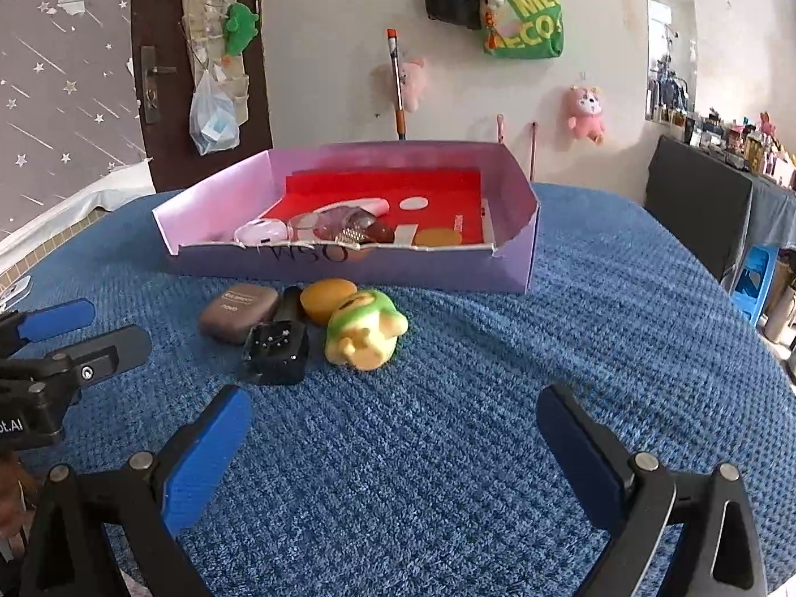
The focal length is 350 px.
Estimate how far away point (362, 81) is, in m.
1.286
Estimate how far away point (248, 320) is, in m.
0.203
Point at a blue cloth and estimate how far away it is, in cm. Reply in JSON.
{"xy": [399, 497], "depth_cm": 12.2}
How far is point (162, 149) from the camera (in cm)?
83.9
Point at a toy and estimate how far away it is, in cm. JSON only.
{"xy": [368, 325], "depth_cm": 17.1}
